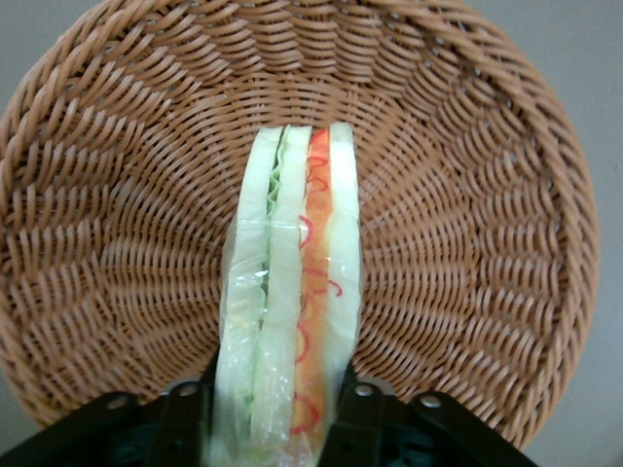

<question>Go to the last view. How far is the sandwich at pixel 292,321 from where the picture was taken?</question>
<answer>It's roughly 12.6 centimeters from the lens.</answer>
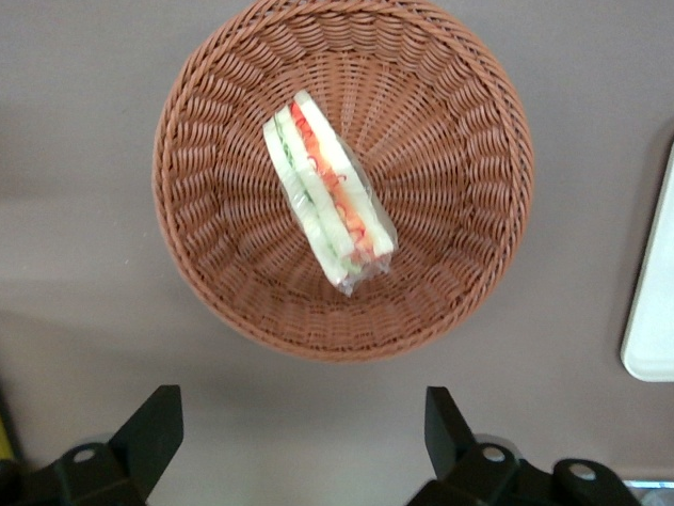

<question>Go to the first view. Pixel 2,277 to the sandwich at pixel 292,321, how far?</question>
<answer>Around 15.1 centimeters, point to point.</answer>
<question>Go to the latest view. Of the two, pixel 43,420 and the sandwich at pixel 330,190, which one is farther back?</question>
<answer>Pixel 43,420 is the more distant one.</answer>
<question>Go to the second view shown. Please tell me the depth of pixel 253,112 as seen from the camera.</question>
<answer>Estimated at 34.2 centimeters.</answer>
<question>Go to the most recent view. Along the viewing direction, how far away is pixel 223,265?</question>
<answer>Roughly 37.0 centimeters from the viewpoint.</answer>
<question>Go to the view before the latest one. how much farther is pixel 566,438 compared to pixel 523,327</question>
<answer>About 6.1 centimeters further away.</answer>
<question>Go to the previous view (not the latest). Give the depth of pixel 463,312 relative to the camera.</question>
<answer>It's about 22.4 centimeters away.</answer>
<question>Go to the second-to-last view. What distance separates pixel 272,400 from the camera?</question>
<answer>It's about 11.7 centimeters away.</answer>
